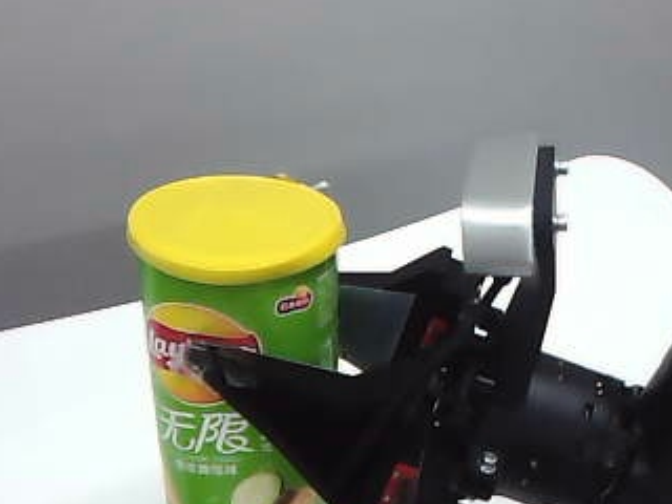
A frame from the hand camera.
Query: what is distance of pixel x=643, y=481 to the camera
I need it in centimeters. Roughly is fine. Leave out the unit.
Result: 31
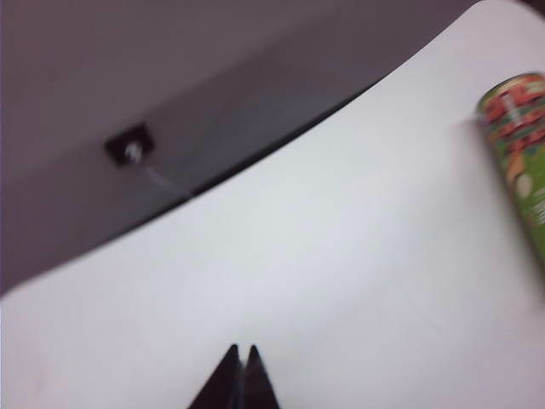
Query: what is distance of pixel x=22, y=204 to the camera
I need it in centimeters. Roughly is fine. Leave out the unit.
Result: 75
